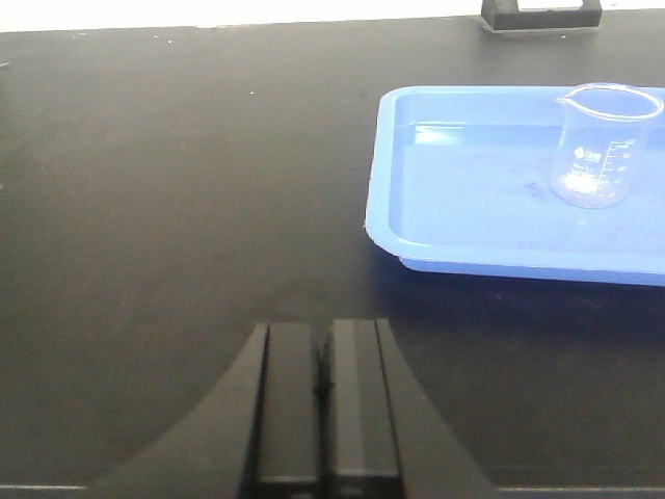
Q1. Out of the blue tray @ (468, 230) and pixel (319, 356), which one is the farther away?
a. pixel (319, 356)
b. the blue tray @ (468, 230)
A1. b. the blue tray @ (468, 230)

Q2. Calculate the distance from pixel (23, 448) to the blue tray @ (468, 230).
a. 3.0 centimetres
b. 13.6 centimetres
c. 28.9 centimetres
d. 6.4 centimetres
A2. c. 28.9 centimetres

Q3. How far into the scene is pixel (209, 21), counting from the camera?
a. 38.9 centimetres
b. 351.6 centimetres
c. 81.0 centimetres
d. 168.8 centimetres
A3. c. 81.0 centimetres

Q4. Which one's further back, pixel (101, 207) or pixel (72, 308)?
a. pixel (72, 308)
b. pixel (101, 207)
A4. b. pixel (101, 207)

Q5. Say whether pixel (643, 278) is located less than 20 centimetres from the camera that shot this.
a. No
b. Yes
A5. a. No

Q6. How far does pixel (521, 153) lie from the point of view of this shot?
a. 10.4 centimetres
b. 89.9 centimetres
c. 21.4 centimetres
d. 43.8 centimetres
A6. d. 43.8 centimetres

